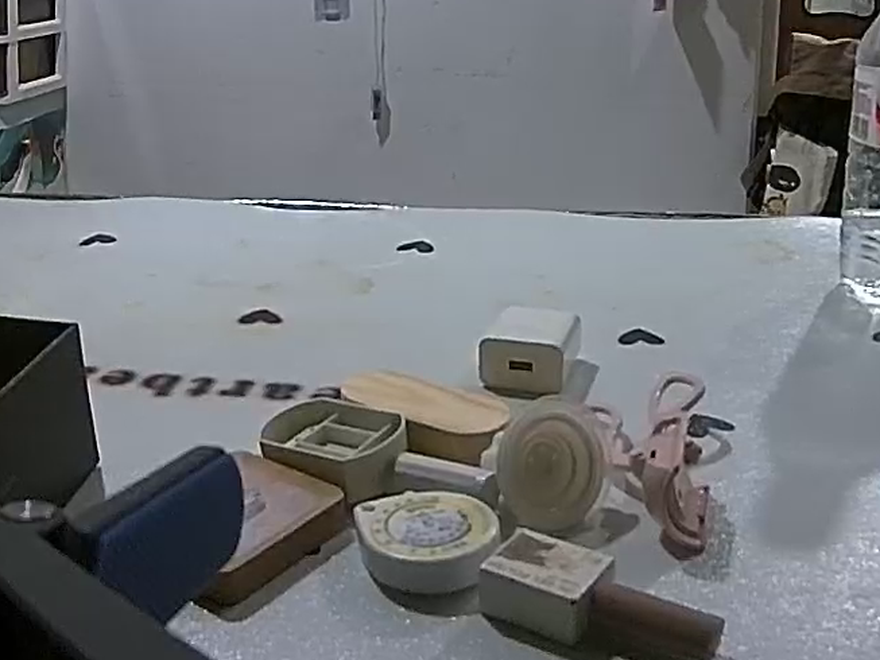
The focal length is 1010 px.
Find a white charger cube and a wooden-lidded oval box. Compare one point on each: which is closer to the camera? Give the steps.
White charger cube: at (526, 348), depth ≈ 51.7 cm
Wooden-lidded oval box: at (425, 403), depth ≈ 45.0 cm
Compare the depths: 45.0 < 51.7
Closer: wooden-lidded oval box
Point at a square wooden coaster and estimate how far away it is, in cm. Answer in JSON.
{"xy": [276, 524], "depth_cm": 36.1}
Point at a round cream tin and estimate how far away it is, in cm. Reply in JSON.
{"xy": [425, 538], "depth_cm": 35.7}
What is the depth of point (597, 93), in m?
1.536
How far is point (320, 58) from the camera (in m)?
1.528
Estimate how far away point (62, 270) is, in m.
0.664
